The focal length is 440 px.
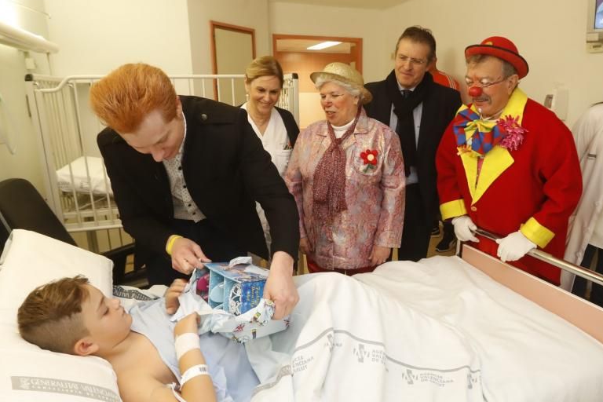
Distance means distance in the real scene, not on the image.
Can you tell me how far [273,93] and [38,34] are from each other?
2464 mm

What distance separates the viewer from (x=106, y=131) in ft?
5.40

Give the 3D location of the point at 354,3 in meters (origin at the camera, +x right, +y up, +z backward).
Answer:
(0.74, 2.67, -5.96)

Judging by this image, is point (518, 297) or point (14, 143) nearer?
point (518, 297)

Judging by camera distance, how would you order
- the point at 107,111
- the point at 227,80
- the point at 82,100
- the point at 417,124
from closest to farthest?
1. the point at 107,111
2. the point at 417,124
3. the point at 82,100
4. the point at 227,80

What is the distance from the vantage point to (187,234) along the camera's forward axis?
6.05ft

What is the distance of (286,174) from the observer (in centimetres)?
224

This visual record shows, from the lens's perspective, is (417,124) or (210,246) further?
(417,124)

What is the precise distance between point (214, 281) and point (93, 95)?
0.66 meters

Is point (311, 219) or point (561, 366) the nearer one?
point (561, 366)

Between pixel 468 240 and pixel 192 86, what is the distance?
3493 millimetres

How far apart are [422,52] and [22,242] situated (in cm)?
208

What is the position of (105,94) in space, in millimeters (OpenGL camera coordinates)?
(-529, 290, -1267)

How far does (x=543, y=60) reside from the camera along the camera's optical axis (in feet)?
11.7

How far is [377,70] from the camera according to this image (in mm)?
6601

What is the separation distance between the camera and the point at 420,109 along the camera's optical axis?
2.51m

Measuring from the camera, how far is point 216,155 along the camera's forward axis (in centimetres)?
164

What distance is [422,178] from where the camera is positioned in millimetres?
2458

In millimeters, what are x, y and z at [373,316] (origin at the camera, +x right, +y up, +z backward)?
(227, -358, -1330)

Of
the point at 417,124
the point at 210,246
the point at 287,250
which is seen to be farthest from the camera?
the point at 417,124

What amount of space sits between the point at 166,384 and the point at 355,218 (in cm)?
109

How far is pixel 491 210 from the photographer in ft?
6.39

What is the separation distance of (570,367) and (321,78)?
1.54m
